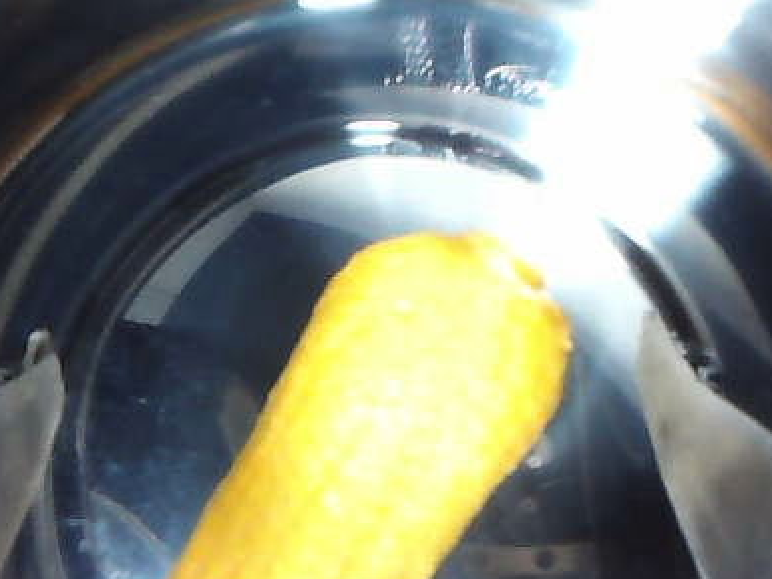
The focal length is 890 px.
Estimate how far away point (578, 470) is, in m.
0.174
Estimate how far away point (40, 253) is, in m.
0.183
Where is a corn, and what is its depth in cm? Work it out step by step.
Pixel: (416, 388)
Endpoints: (257, 424), (458, 537)
Size in pixels = √((458 − 257)² + (537 − 424)²) = 231 px
Physical size ≈ 3.5 cm
Depth = focal length × physical size ÷ size in pixels = 890 × 3.5 ÷ 231 = 13.5 cm
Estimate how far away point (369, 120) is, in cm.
19.3
